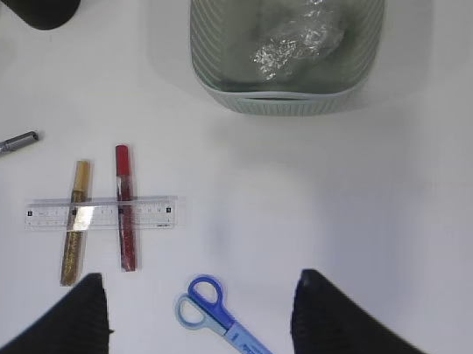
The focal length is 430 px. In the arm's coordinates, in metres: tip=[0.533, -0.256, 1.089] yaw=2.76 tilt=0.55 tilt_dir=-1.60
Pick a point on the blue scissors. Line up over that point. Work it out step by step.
Blue scissors: pixel (218, 319)
Spot straight below the gripper: (255, 244)
Offset right in the picture ≈ -0.037 m
Offset up in the picture ≈ -0.070 m
Picture right, in the arm's axes = (cos(yaw), sin(yaw)) = (cos(2.76), sin(2.76)) = (-0.928, 0.372)
Picture up, in the arm's axes = (-sin(yaw), cos(yaw)) = (-0.372, -0.928)
Move = offset right × picture right + offset up × picture up = -0.037 × (-0.928, 0.372) + (-0.070) × (-0.372, -0.928) = (0.060, 0.051) m
Goal = tip + move = (0.533, -0.256) + (0.060, 0.051) = (0.593, -0.205) m
Distance to move = √(0.060² + 0.051²) = 0.079 m
Lined up to begin with (within 0.02 m)? 0.079 ≥ 0.02, so no
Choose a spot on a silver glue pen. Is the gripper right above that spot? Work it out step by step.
Silver glue pen: pixel (8, 146)
Spot straight below the gripper: (255, 244)
Offset right in the picture ≈ -0.270 m
Offset up in the picture ≈ 0.108 m
Picture right, in the arm's axes = (cos(yaw), sin(yaw)) = (cos(2.76), sin(2.76)) = (-0.928, 0.372)
Picture up, in the arm's axes = (-sin(yaw), cos(yaw)) = (-0.372, -0.928)
Move = offset right × picture right + offset up × picture up = -0.270 × (-0.928, 0.372) + 0.108 × (-0.372, -0.928) = (0.210, -0.201) m
Goal = tip + move = (0.533, -0.256) + (0.210, -0.201) = (0.743, -0.457) m
Distance to move = √(0.210² + (-0.201)²) = 0.291 m
Lined up (within 0.02 m)? 0.291 ≥ 0.02, so no
